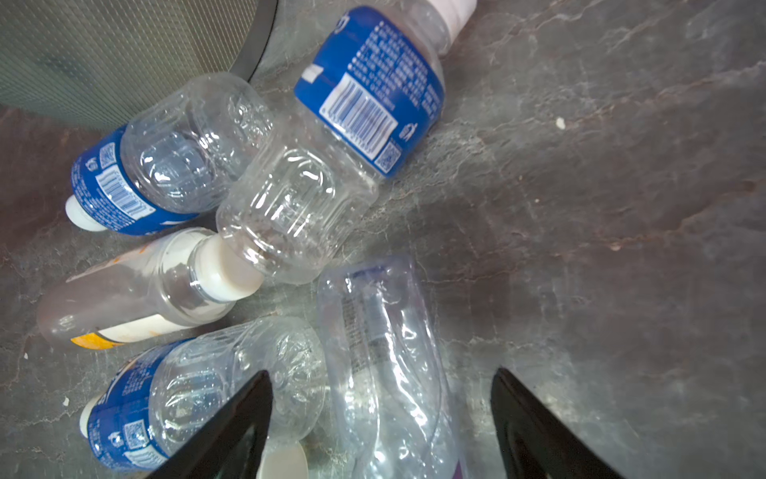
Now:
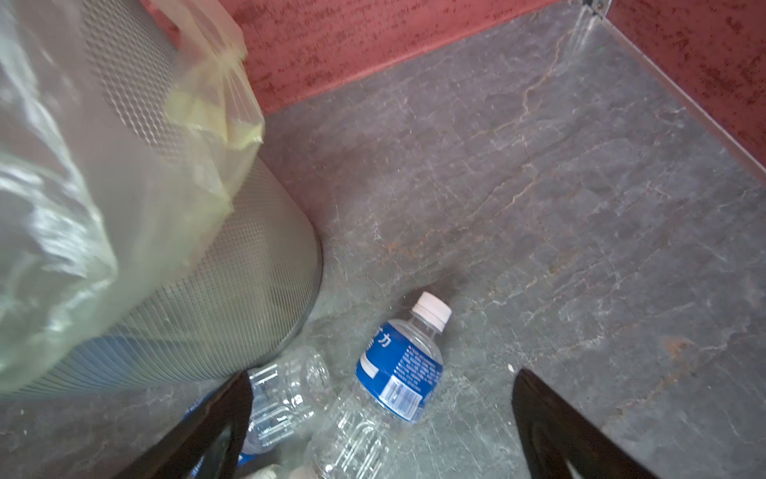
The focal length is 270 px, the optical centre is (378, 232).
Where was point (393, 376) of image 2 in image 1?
[346, 75]
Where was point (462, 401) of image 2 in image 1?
[467, 171]
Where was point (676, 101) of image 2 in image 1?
out of view
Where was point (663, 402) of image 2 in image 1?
out of view
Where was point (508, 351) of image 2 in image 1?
[562, 96]
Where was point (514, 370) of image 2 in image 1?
[565, 126]
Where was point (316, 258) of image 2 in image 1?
out of view
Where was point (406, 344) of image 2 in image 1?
[376, 20]
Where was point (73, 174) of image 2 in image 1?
out of view
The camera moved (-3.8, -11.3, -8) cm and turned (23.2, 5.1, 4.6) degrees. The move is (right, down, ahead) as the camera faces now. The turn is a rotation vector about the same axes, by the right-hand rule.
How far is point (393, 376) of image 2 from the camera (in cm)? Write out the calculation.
Same point in image 1: (346, 75)
Lens distortion: small, but non-square pixels can throw off triangulation
Depth by eye: about 20.4 cm
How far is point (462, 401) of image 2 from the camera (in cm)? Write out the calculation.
Same point in image 1: (467, 171)
Lens distortion: small, but non-square pixels can throw off triangulation
Depth by eye: about 24.0 cm
